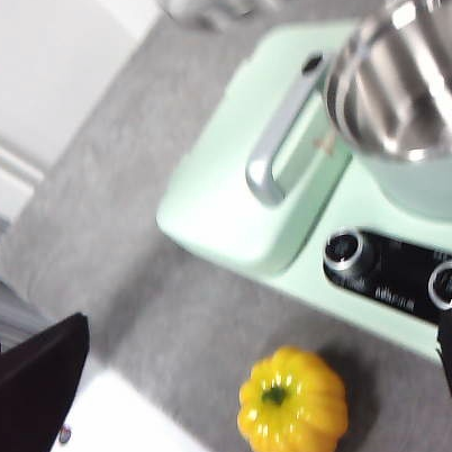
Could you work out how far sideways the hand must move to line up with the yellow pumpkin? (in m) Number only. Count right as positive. 0.020
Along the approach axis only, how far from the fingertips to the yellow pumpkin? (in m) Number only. 0.169
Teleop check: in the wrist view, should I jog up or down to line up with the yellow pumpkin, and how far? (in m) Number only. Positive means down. 0.194
